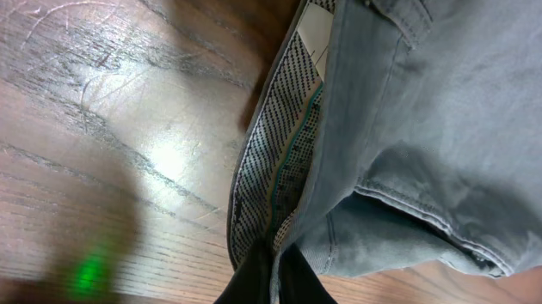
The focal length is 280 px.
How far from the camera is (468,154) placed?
16.9 centimetres

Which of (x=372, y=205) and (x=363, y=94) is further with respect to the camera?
(x=372, y=205)

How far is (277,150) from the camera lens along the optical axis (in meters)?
0.122

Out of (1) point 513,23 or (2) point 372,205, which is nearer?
(1) point 513,23

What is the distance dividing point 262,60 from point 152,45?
0.042m

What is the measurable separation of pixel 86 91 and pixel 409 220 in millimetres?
191

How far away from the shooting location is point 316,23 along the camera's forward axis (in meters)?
0.105

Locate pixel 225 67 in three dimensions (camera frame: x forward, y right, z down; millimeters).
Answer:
(113, -18, -34)

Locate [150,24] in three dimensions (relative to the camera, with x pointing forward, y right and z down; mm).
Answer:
(99, -42, -45)

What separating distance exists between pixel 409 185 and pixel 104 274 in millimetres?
189

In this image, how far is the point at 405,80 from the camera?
5.16 inches

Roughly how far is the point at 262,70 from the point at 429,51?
77 mm

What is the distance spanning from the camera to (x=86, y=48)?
0.323ft

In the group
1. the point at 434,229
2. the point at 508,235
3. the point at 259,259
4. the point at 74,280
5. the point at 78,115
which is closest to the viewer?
the point at 259,259

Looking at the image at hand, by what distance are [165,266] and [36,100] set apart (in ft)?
0.381

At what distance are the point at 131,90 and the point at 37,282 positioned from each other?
0.438 feet

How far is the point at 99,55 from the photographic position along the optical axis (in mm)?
101

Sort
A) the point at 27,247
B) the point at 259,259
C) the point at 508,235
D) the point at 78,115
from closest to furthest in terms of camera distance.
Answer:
the point at 259,259
the point at 78,115
the point at 27,247
the point at 508,235

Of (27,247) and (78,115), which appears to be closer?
(78,115)

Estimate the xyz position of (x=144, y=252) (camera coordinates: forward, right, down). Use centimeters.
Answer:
(16.3, -7.4, 5.9)

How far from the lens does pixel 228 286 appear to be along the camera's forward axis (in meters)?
0.062

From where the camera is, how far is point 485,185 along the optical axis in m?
0.190

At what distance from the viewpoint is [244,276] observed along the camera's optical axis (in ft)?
0.216
